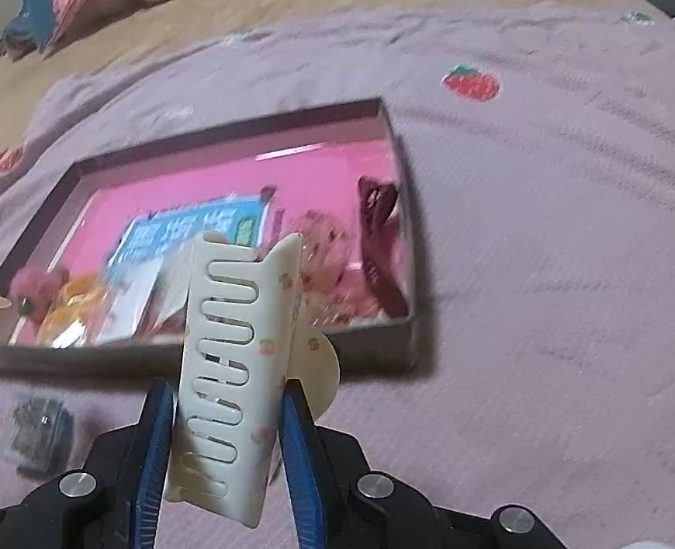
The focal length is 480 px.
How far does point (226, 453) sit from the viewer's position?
108 millimetres

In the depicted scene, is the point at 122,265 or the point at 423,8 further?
the point at 423,8

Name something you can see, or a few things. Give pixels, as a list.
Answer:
- box (399, 225)

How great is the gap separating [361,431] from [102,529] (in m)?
0.168

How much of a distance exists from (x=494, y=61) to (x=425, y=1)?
0.271 metres

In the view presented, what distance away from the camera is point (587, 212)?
285 millimetres

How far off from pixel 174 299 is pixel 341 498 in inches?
8.77

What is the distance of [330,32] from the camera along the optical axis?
1.877 feet

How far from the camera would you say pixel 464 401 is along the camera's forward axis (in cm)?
22.0

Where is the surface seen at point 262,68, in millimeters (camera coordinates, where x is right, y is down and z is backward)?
(-80, -246, -528)

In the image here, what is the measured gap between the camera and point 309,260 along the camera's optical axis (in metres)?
0.256

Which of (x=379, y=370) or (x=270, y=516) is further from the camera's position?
(x=379, y=370)

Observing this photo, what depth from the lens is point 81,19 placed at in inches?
42.62

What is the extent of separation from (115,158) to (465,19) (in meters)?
0.460

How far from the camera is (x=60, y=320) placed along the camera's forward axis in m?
0.284

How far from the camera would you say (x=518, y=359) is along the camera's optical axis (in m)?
0.230

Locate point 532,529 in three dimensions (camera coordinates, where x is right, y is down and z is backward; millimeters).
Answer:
(35, 41, -67)

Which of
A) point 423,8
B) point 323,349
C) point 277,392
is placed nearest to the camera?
point 277,392
